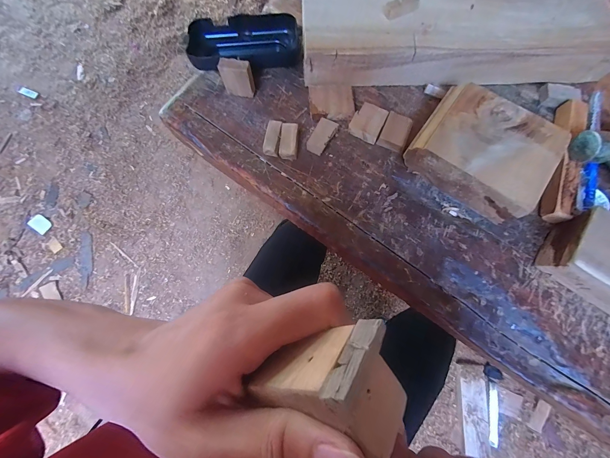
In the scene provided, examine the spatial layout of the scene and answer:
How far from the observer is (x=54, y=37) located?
62.14 inches

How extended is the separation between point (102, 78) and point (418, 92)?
1767 millimetres

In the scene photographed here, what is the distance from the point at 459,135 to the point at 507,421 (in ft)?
4.10

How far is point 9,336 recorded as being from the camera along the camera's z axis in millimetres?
190

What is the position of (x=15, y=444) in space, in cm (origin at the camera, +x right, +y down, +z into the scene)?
(-19.8, 14.7, 18.1)

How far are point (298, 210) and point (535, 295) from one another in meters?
0.21

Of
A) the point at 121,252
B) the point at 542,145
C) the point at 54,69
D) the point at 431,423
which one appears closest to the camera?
the point at 542,145

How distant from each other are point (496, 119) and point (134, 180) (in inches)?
54.34

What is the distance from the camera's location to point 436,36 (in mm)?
251

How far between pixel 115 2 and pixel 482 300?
8.211ft

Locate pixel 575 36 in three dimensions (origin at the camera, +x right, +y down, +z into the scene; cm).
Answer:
(26.2, -18.6, 25.7)

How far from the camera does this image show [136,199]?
118.0 centimetres

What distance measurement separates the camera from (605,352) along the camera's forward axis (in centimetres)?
21.1

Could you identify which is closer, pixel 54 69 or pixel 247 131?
pixel 247 131

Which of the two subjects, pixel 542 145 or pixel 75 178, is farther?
pixel 75 178

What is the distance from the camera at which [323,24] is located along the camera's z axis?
0.836ft

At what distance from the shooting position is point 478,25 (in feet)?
0.84

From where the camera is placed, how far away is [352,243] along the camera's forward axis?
23.2 cm

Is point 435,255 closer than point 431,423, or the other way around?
point 435,255

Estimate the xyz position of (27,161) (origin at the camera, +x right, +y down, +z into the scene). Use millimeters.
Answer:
(-1290, -312, 1230)

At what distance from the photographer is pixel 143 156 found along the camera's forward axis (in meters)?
1.25

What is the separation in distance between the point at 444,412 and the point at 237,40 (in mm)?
1296

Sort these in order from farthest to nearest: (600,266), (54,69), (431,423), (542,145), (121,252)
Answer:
(54,69) → (121,252) → (431,423) → (542,145) → (600,266)
